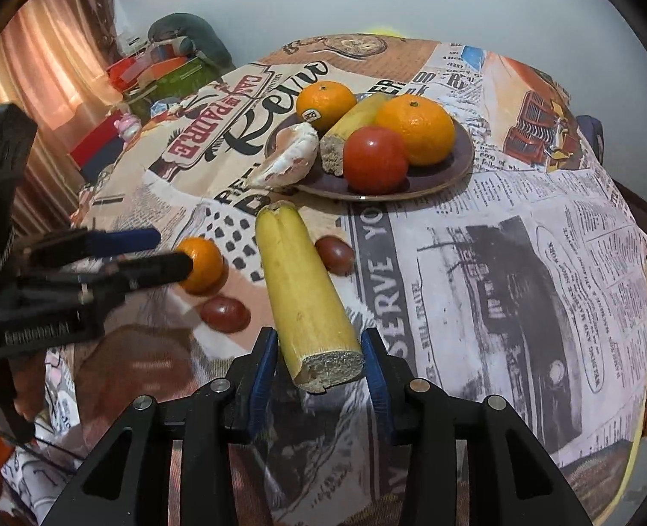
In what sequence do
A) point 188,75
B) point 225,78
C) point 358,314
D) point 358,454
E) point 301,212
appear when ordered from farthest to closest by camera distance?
point 188,75 → point 225,78 → point 301,212 → point 358,314 → point 358,454

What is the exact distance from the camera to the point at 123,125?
2.103ft

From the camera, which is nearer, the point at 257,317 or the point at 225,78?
the point at 257,317

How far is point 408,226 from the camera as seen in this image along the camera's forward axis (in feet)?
0.566

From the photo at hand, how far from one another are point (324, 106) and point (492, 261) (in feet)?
0.649

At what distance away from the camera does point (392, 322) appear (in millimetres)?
139

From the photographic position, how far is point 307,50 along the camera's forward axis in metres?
0.406

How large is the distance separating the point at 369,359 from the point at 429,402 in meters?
0.032

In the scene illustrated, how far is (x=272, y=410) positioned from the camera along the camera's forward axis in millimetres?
116

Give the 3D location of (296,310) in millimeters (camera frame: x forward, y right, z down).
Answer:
(111, -12, 20)

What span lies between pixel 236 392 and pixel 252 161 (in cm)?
23.1

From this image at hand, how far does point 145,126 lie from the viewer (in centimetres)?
32.6

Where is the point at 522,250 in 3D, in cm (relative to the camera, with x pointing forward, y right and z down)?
(14.9, 14.2, -1.0)

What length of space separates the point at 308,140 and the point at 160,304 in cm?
16.3

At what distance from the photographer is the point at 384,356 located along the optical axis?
90 millimetres

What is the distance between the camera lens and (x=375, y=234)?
0.564 feet

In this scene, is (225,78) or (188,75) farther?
(188,75)

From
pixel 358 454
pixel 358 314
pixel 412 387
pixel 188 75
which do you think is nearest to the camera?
pixel 412 387

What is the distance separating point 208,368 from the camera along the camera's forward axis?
0.421 feet

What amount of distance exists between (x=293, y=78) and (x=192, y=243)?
33.2 centimetres

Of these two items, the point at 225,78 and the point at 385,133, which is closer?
the point at 385,133

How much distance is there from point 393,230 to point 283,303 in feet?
0.308

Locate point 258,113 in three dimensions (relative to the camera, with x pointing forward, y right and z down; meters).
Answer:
(0.299, -0.084, -0.196)
